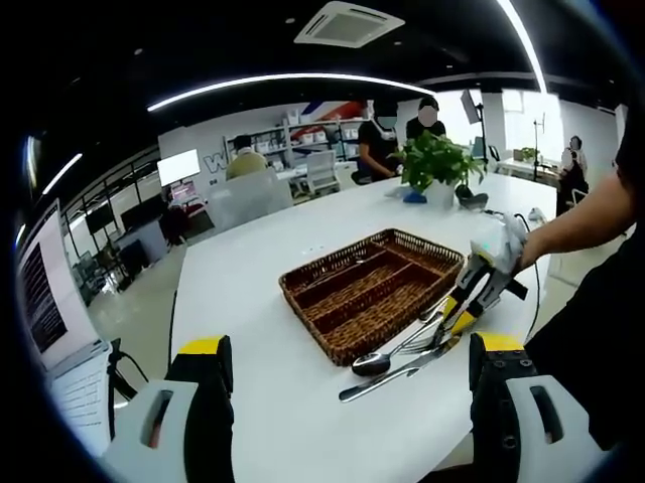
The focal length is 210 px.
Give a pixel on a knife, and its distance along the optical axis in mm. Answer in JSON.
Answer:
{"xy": [388, 380], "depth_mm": 259}

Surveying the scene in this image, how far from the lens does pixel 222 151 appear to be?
4.27 m

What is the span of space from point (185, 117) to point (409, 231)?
550.9 cm

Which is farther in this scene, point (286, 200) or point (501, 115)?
point (501, 115)

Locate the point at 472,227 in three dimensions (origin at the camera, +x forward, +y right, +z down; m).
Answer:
(0.639, 0.448, -0.070)

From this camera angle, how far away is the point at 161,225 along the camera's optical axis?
3272mm

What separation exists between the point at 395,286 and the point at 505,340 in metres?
0.36

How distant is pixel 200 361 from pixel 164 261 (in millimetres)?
4381

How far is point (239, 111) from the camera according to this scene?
13.352 feet

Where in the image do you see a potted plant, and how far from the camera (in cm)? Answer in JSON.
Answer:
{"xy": [435, 166], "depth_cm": 73.1}

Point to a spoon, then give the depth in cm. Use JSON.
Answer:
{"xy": [374, 362], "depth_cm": 27.1}

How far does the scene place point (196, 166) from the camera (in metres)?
2.33

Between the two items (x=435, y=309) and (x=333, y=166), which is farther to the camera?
(x=333, y=166)

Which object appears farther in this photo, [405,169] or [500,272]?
[405,169]

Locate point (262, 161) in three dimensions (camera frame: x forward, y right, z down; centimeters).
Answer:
(213.0, -89.8, -97.3)

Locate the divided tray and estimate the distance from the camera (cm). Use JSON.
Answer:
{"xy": [374, 292], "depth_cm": 40.6}

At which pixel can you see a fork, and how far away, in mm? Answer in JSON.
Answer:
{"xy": [435, 340], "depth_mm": 305}

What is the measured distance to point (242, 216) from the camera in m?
1.12

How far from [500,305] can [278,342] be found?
438 mm

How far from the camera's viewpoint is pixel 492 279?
0.26 meters

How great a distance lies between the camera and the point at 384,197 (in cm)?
108.7

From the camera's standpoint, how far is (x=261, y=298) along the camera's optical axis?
477 mm
